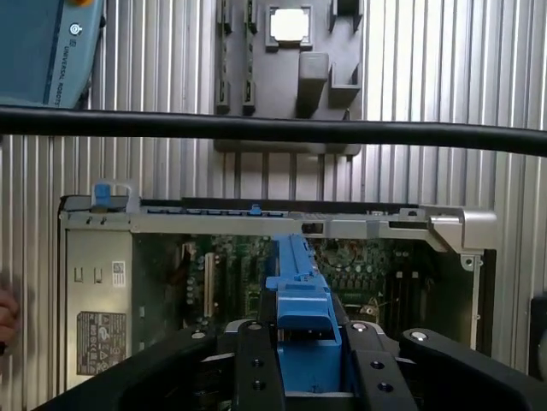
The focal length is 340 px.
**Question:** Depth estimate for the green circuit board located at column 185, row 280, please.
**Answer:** 467 mm

